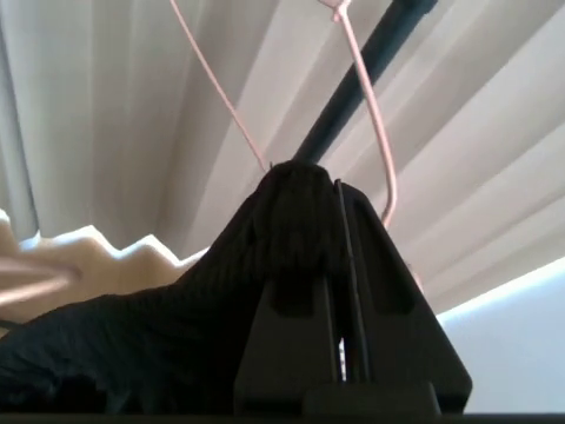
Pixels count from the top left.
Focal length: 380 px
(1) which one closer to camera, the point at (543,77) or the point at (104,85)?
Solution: The point at (543,77)
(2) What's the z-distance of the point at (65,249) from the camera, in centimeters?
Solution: About 119.7 cm
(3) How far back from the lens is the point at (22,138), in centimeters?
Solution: About 86.0 cm
